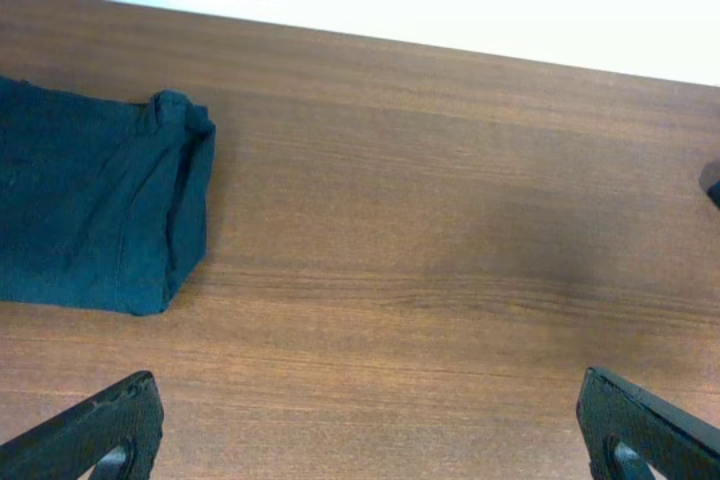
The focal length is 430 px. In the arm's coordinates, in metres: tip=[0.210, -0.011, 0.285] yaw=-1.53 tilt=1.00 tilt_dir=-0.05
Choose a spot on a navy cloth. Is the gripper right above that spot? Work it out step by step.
Navy cloth: pixel (80, 171)
Going straight down, the gripper lands at: (321, 468)
Gap right in the image ≈ -0.245 m
Gap up in the image ≈ 0.241 m
Image right, in the arm's axes = (cos(yaw), sin(yaw)) = (cos(-1.53), sin(-1.53)) = (0.041, -0.999)
Image up, in the arm's axes = (-sin(yaw), cos(yaw)) = (0.999, 0.041)
Move = gap right · image right + gap up · image up = -0.245 · (0.041, -0.999) + 0.241 · (0.999, 0.041) = (0.231, 0.255) m
Target = tip + move = (0.210, -0.011) + (0.231, 0.255) = (0.441, 0.244) m
Length of the move = √(0.231² + 0.255²) = 0.344 m
Lined up (within 0.02 m)? 0.344 ≥ 0.02, so no
